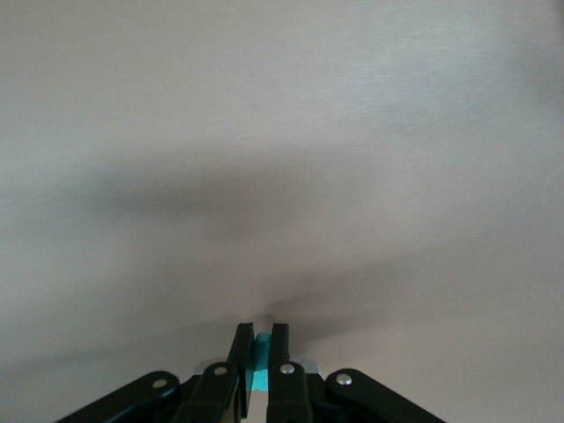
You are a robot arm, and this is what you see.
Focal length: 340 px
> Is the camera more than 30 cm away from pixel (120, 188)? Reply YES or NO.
NO
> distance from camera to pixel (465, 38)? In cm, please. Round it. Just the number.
15
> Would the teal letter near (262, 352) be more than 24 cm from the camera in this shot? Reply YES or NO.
NO
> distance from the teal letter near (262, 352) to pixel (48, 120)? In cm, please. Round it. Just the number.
14
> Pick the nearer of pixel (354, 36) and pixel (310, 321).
pixel (354, 36)
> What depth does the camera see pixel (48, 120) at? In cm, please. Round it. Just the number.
15
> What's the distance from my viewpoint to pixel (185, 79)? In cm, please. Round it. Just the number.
15
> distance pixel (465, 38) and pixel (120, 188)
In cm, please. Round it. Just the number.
17
